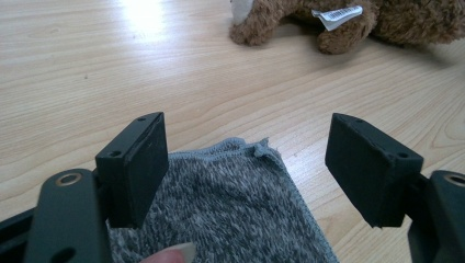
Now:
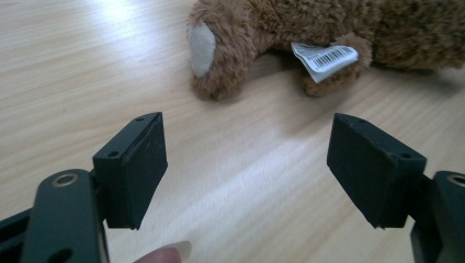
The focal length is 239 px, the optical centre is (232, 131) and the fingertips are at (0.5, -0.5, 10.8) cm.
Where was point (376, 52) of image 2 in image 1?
[381, 25]
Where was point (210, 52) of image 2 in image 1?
[250, 2]
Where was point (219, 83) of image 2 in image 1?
[253, 29]
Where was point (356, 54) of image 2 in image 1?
[362, 9]
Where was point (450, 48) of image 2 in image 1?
[441, 23]
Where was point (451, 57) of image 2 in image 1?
[442, 31]
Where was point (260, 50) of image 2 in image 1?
[286, 12]
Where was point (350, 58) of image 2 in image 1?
[356, 12]
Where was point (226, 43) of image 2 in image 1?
out of view
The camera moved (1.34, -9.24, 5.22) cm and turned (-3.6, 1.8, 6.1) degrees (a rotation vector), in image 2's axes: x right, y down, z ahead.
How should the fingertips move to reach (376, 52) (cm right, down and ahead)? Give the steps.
Match in image 1: (381, 25)
Lens distortion: small
Without the rotation = (381, 25) rotated by (3.6, -1.8, -6.1) degrees = (362, -7)
Disparity in y = -7 - 52 = -59 px
Pixels from centre = -7 - 131 = -138 px
Depth = (focal length * move down - pixels from centre * move ahead) / disparity = (239 * (-9.24) - (-138) * 5.22) / (-59) = (-2208.36 - (-720.36)) / (-59) = -1488 / (-59) = 25.2 cm
Right of the camera ≈ 15.3 cm
Down from the camera ≈ -8.5 cm
Offset = (right, down, depth) - fingertips = (15.3, -8.5, 25.2) - (0.5, -0.5, 10.8) = (14.8, -8.0, 14.4) cm
Is that point where the fingertips would close? no
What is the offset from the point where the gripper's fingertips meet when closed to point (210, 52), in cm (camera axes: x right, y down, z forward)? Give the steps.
Match in image 1: (250, 2)
Lens distortion: small
Without the rotation = (250, 2) rotated by (3.6, -1.8, -6.1) degrees = (228, -19)
Disparity in y = -19 - 52 = -71 px
Pixels from centre = -19 - 131 = -150 px
Depth = (focal length * move down - pixels from centre * move ahead) / disparity = (239 * (-9.24) - (-150) * 5.22) / (-71) = (-2208.36 - (-783)) / (-71) = -1425.36 / (-71) = 20.1 cm
Right of the camera = (x - centre x) * depth / focal length = (210 - 232) * 20.1 / 239 = -1.9 cm
Down from the camera = (y - centre y) * depth / focal length = (52 - 131) * 20.1 / 239 = -6.6 cm
Offset = (right, down, depth) - fingertips = (-1.9, -6.6, 20.1) - (0.5, -0.5, 10.8) = (-2.4, -6.1, 9.3) cm
Is that point where the fingertips would close? no
